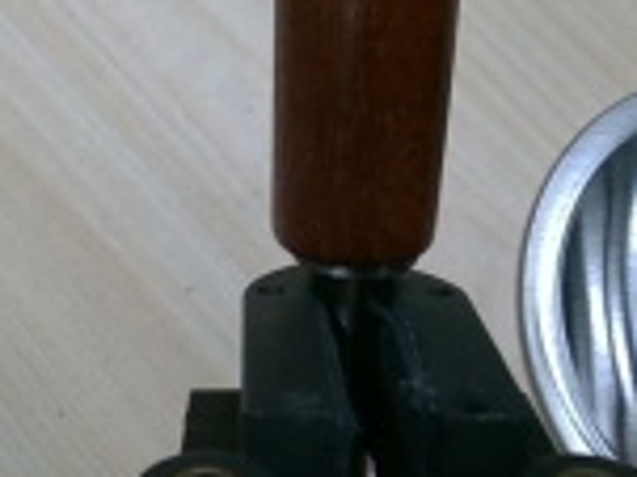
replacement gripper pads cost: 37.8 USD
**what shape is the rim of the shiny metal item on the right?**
It's curved, like part of a circle or oval cut off by the photo's edge.

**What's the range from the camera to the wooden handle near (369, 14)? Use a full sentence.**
From where the picture was taken, the wooden handle near (369, 14) is about 85 mm away.

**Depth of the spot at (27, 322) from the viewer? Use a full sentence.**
The camera is separated from the spot at (27, 322) by 218 mm.

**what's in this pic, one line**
A close-up of black gripper fingers holding a brown wooden handle over a light wood-look surface, with part of a shiny metal object to the right.

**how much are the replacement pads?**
The replacement gripper pads cost 37.8 USD.

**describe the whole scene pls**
A dark gripper at the bottom of the view is closed around the end of a reddish-brown wooden handle. Behind it is a pale surface with a light wood grain. A shiny silver object with a rounded rim is partly visible at the right edge.

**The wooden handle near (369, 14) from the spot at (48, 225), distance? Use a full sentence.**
distance from the wooden handle near (369, 14) to the spot at (48, 225) is roughly 160 mm

